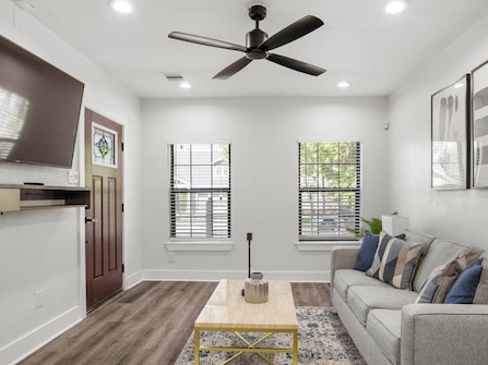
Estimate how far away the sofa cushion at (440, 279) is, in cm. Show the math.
Opposite edges: (461, 254), (428, 303)
True span ≈ 34.9 cm
Apparent span = √((461 − 428)² + (303 − 254)²) = 59 px
Focal length ≈ 350 px
Depth = focal length × true span ÷ apparent span = 350 × 34.9 ÷ 59 = 207.0 cm
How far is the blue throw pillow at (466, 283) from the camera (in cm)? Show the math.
Opposite edges: (480, 258), (465, 303)
True span ≈ 26.5 cm
Apparent span = √((480 − 465)² + (303 − 258)²) = 47 px
Depth = focal length × true span ÷ apparent span = 350 × 26.5 ÷ 47 = 197.3 cm
